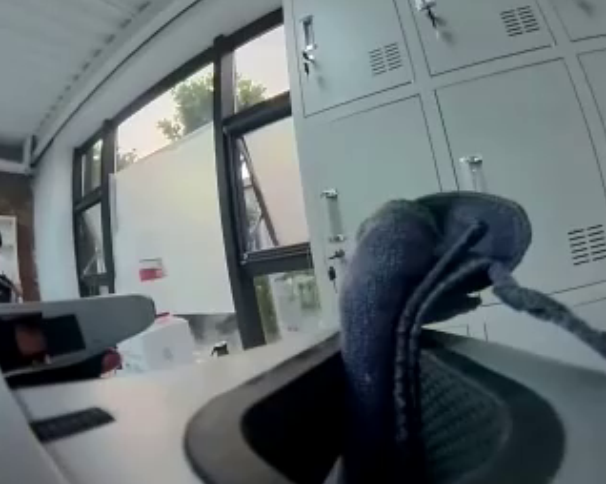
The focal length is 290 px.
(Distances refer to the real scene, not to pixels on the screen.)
- range pixel column 481, row 73 to pixel column 218, row 90: 5.6 feet
- pixel column 380, row 263/pixel column 218, row 90 closer to camera: pixel column 380, row 263
- pixel column 267, row 311 z distance from camera: 5.9 feet
- camera range to pixel column 267, row 254: 5.4 feet
- farther item, pixel column 149, row 164 vs pixel column 262, row 48: pixel column 149, row 164
- pixel column 481, row 73 depth from viewpoint: 1.3 feet
